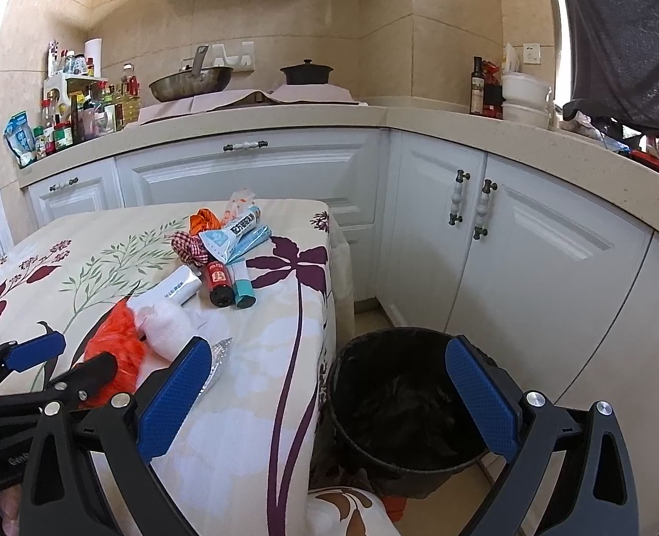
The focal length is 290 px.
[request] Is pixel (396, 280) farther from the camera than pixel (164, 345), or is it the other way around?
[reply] Pixel (396, 280).
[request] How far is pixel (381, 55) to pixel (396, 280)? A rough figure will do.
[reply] 87 cm.
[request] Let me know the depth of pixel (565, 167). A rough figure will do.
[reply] 27 cm.
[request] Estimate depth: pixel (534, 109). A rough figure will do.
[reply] 61 cm.
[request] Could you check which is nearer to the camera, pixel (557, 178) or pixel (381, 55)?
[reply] Pixel (557, 178).
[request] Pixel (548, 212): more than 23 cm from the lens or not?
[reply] Yes.
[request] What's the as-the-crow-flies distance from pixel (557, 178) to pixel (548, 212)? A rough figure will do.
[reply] 6 cm.
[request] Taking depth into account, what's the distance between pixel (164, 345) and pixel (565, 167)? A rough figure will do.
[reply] 48 cm.
